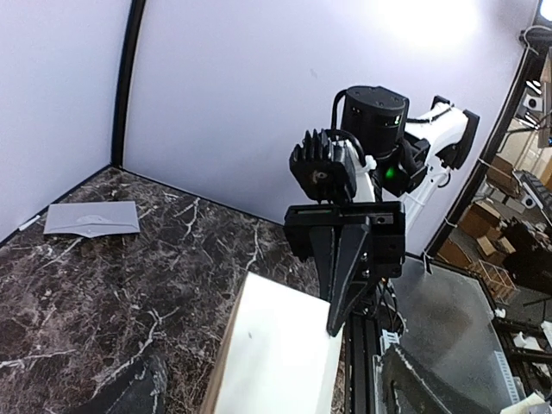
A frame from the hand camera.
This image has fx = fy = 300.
Operator: Give me the range from the camera to the spot at (33, 188). Roughly is fine.
Robot: 52 cm
Operator: What's the depth to the spot at (190, 333)? Roughly is fine.
Robot: 44 cm
Operator: Are the camera and the spot at (62, 237) separated by more than 40 cm?
Robot: yes
Operator: Estimate the camera's range to the spot at (144, 221). Roughly is fine.
Robot: 64 cm
Operator: Which is nearer to the camera, would you say: the spot at (310, 297) or the grey envelope at (92, 217)?
Robot: the spot at (310, 297)
Operator: What's the depth of the spot at (329, 304) in this frame? Roughly is fine.
Robot: 19 cm
Operator: distance camera the spot at (352, 35)
Roughly is fine.
Robot: 59 cm
Operator: What is the Euclidean distance between the grey envelope at (92, 217) and the spot at (352, 35)? Roughly is fine.
Robot: 72 cm
